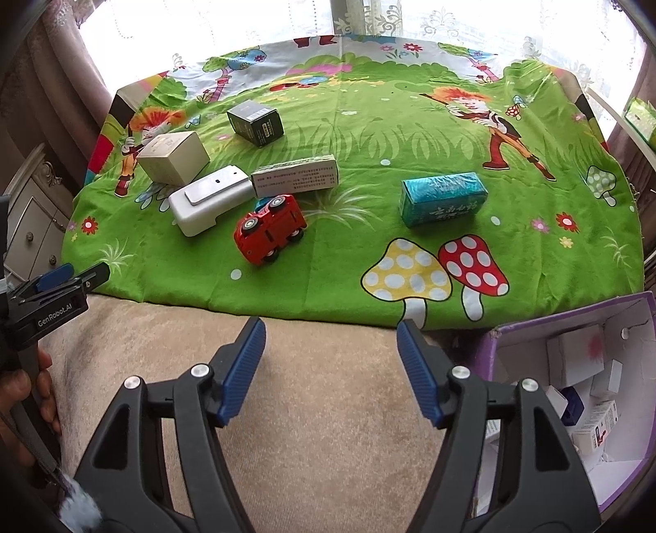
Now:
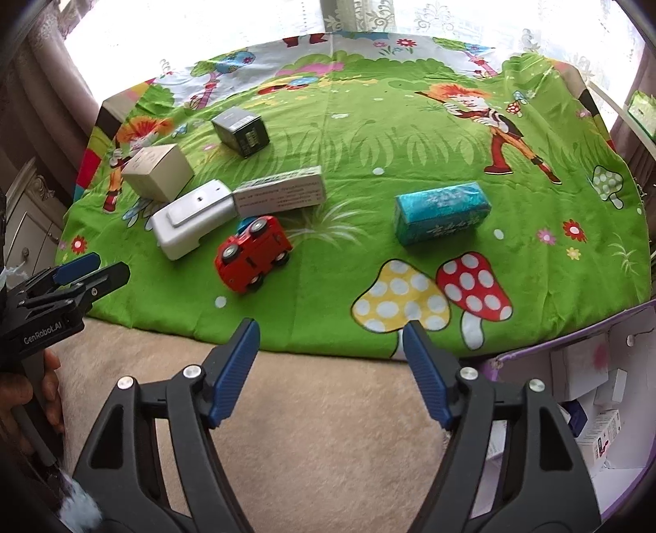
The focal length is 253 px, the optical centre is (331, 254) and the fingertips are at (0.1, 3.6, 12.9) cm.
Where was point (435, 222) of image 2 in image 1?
[438, 205]
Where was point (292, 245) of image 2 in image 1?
[307, 224]
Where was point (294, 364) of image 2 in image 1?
[308, 327]
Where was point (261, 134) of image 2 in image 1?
[276, 126]
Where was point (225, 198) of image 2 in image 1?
[243, 180]
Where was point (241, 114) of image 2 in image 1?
[257, 106]
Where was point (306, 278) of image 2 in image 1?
[319, 252]
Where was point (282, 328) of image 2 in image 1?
[296, 296]
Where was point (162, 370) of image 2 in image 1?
[177, 334]
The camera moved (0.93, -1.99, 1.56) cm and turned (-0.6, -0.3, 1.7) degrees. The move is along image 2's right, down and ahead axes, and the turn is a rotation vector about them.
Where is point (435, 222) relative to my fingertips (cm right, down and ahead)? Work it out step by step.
Same point in image 1: (438, 205)
Lens distortion: too large to triangulate
Estimated depth ≈ 16.0 cm
Right of the camera ≈ 7.0 cm
Down from the camera ≈ -2.2 cm
Offset = (right, down, depth) - fingertips = (7.0, -2.2, 16.0) - (0.1, 3.6, 12.9) = (6.9, -5.8, 3.1) cm
Between the fingers? no
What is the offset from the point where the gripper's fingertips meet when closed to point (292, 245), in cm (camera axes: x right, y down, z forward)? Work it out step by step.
Same point in image 1: (307, 224)
Lens distortion: small
With the camera's turn undone = (307, 224) rotated by (0.6, 0.3, -1.7) degrees = (307, 222)
Shift in y = 222 - 245 = -23 px
Pixels from centre = 222 - 254 = -32 px
Depth = (focal length * move down - pixels from centre * move ahead) / shift = (253 * (-1.99) - (-32) * 1.56) / (-23) = (-503.47 - (-49.92)) / (-23) = -453.55 / (-23) = 19.7 cm
Right of the camera = (x - centre x) * depth / focal length = (292 - 331) * 19.7 / 253 = -3.0 cm
Down from the camera = (y - centre y) * depth / focal length = (245 - 254) * 19.7 / 253 = -0.7 cm
Offset = (right, down, depth) - fingertips = (-3.0, -0.7, 19.7) - (0.1, 3.6, 12.9) = (-3.1, -4.3, 6.8) cm
Between the fingers? no
